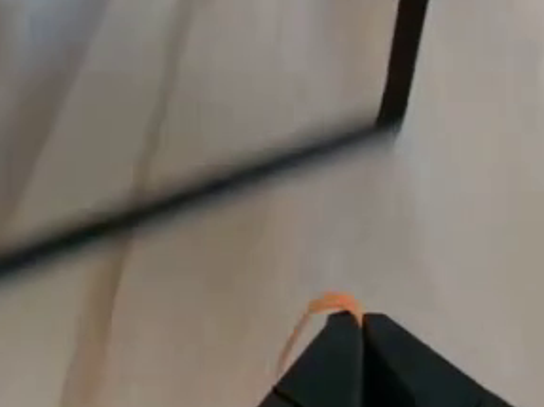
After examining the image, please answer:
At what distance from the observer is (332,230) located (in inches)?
9.31

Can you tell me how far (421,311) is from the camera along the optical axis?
210 millimetres

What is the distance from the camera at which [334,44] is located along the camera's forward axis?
326 mm

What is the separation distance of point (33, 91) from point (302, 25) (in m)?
0.144

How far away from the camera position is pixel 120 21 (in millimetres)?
338

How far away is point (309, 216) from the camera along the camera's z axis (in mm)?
241

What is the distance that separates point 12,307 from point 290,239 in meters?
0.101

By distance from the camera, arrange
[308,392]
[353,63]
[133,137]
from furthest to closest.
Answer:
[353,63] → [133,137] → [308,392]

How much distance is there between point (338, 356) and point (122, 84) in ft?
0.801

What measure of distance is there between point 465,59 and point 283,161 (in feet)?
0.411

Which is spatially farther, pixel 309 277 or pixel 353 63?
pixel 353 63

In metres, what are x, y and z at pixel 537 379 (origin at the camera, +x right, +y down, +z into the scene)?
(0.087, 0.058, 0.193)

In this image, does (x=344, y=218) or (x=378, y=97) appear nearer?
(x=344, y=218)

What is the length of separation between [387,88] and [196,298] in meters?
0.131

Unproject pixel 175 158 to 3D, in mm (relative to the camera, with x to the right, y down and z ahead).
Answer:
(-41, -19, 264)

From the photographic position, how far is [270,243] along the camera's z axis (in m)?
0.231

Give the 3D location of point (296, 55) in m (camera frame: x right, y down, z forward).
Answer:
(0.013, -0.076, 0.319)

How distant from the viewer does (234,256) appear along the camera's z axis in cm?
22.7

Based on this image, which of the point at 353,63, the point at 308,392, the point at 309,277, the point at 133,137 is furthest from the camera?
the point at 353,63

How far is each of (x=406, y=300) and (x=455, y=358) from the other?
0.027 m

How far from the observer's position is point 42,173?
257 millimetres

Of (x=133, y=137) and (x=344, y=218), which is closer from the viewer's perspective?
(x=344, y=218)

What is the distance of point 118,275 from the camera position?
220 mm
